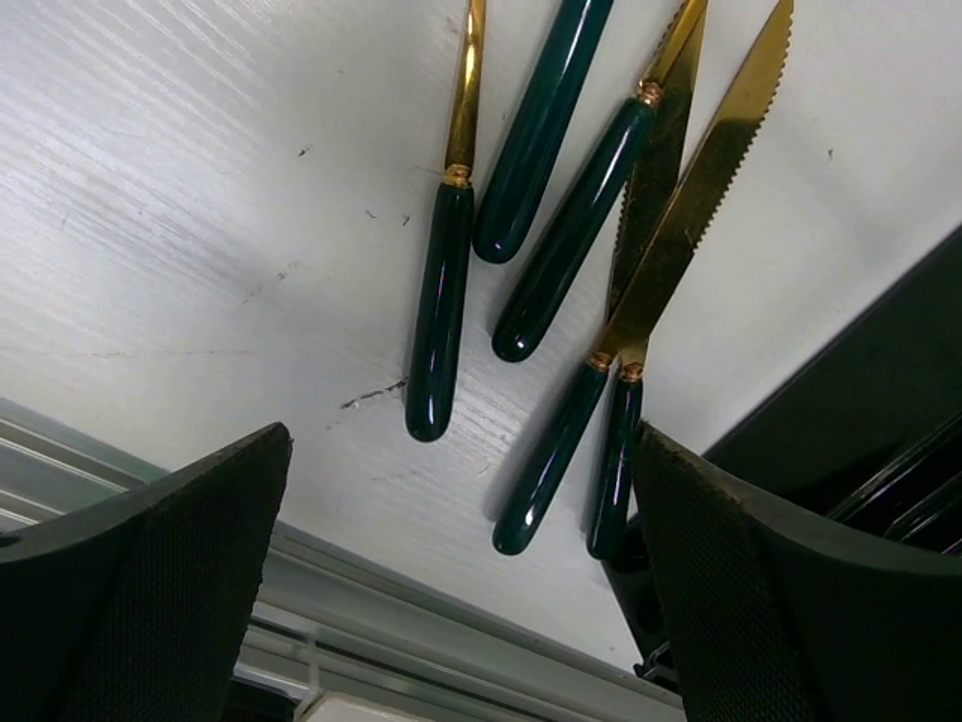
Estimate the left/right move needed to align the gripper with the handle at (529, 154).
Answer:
0.7 inches right
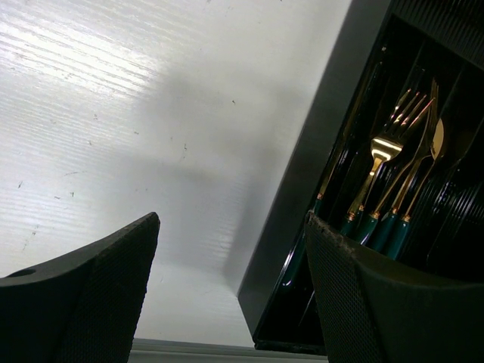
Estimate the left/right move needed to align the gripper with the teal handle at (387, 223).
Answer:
5.4 inches right
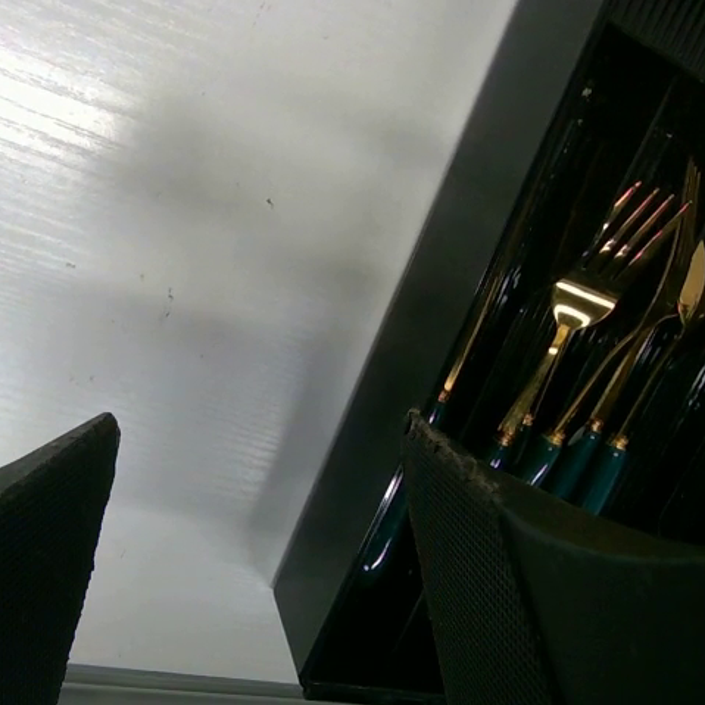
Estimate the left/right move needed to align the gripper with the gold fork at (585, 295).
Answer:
4.6 inches right
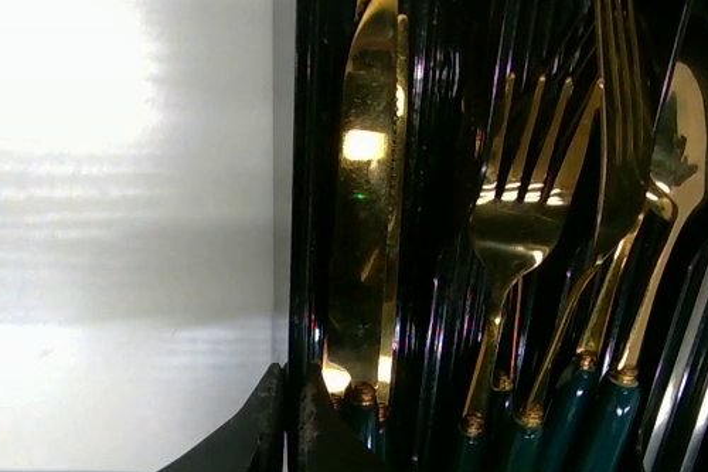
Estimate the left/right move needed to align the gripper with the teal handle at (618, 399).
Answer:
3.7 inches right
